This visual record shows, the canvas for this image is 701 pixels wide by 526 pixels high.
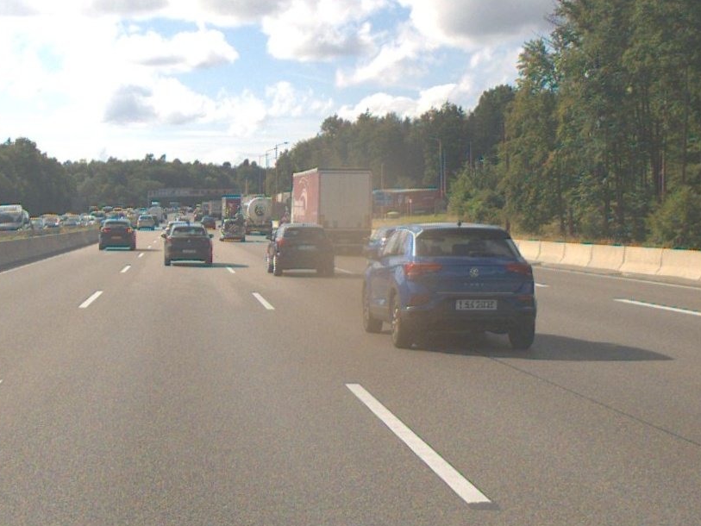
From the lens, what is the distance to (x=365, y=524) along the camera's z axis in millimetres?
7311

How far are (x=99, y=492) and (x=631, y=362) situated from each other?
9.36m

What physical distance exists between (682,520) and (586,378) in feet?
22.6

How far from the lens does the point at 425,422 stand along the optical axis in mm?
10825

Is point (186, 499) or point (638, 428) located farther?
point (638, 428)

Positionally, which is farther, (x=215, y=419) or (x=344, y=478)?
(x=215, y=419)

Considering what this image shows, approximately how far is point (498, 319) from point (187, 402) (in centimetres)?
514

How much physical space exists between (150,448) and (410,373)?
5558 mm

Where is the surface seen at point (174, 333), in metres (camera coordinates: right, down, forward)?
(-2.49, 0.95, 19.58)

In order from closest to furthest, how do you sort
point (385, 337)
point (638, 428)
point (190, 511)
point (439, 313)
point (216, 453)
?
point (190, 511) → point (216, 453) → point (638, 428) → point (439, 313) → point (385, 337)

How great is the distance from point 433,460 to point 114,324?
12.7 meters

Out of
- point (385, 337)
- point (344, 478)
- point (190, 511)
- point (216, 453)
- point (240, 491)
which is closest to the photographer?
point (190, 511)

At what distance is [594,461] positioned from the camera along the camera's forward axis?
9.41 metres

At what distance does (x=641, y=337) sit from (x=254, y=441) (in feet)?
35.7

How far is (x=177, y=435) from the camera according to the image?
10.2 m

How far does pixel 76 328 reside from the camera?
65.7 feet

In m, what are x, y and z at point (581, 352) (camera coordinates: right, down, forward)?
(2.81, 1.04, 17.49)

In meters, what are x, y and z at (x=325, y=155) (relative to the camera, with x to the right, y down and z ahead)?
(-1.16, -4.71, 64.27)

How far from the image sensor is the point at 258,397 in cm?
1249

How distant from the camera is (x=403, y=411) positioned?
1160 centimetres

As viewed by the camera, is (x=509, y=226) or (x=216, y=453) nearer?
(x=216, y=453)

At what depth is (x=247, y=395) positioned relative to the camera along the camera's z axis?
12.6 meters

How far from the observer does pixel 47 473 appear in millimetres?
8404
